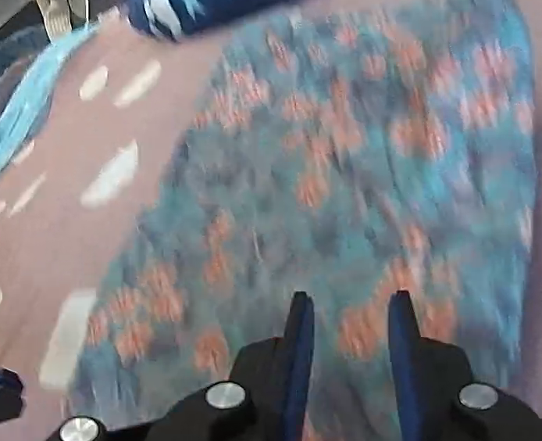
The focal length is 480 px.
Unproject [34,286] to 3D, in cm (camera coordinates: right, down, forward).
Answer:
(-18.5, 5.3, 34.0)

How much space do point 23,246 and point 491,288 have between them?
0.405 m

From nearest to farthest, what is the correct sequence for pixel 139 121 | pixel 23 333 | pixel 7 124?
1. pixel 23 333
2. pixel 139 121
3. pixel 7 124

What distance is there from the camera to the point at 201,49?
49.8cm

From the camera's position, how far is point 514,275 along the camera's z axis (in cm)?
13.3

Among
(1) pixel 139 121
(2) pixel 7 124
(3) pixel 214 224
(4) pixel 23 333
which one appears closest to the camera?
(3) pixel 214 224

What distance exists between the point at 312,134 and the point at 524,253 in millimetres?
139

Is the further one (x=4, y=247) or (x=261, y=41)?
(x=4, y=247)

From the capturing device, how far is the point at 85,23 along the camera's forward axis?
1.394 meters

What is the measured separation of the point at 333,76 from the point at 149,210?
136 mm

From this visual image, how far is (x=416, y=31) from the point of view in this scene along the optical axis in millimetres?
251

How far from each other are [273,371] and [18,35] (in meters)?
1.592

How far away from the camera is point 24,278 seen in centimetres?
36.1

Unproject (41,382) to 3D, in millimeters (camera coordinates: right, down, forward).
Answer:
(-140, 97, 253)

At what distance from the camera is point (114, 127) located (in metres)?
0.479

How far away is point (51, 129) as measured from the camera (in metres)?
0.766

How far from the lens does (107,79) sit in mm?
803

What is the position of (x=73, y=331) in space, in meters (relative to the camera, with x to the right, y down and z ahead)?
(-0.120, 0.068, 0.268)

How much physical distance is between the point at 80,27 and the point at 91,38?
0.657 meters

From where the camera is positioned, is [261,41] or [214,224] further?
[261,41]

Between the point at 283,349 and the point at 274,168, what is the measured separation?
0.158 metres

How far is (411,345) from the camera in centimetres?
9.4

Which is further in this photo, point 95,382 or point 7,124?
point 7,124
